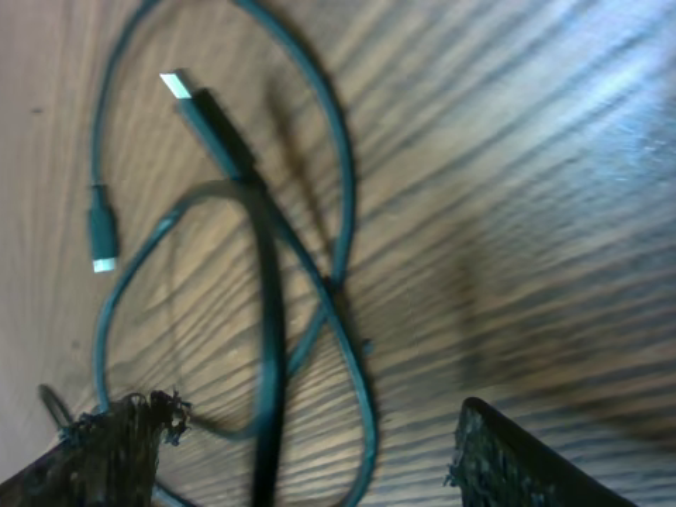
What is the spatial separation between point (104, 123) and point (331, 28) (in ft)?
0.42

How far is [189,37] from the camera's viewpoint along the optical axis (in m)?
0.14

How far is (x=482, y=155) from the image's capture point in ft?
0.32

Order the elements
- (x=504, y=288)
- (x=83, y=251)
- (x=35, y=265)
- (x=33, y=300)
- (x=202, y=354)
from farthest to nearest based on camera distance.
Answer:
(x=33, y=300) → (x=35, y=265) → (x=83, y=251) → (x=202, y=354) → (x=504, y=288)

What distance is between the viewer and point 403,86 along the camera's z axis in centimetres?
10.3

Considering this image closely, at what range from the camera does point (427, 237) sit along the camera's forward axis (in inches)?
4.32

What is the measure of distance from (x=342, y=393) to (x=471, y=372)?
45mm

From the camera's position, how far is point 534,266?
96 millimetres

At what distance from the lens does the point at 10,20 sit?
0.22 meters

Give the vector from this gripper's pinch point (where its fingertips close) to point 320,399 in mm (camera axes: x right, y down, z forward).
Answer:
(0, 13, 55)

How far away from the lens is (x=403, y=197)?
111 mm

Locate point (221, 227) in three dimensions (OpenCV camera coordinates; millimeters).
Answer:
(-41, -9, 158)

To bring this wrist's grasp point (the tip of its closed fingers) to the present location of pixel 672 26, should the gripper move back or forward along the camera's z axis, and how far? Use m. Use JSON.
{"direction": "back", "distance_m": 0.021}

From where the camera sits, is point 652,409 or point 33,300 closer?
point 652,409

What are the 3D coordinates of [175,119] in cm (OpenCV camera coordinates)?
(-5.8, -4.8, 15.9)

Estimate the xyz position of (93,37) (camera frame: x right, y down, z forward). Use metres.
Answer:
(-0.100, -0.088, 0.179)

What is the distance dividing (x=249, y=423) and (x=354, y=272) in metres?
0.09

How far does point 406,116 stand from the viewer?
10.5cm

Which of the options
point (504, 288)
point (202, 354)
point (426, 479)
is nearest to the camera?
point (504, 288)

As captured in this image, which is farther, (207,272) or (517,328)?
(207,272)

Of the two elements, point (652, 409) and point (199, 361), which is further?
point (199, 361)

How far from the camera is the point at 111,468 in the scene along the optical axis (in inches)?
2.70

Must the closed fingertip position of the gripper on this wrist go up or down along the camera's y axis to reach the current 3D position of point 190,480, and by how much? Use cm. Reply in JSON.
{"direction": "down", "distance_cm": 8.3}

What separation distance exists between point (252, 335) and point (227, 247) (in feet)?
0.11

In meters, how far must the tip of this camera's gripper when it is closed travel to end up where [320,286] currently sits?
0.04

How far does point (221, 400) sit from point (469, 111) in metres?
0.15

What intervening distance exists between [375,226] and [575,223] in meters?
0.05
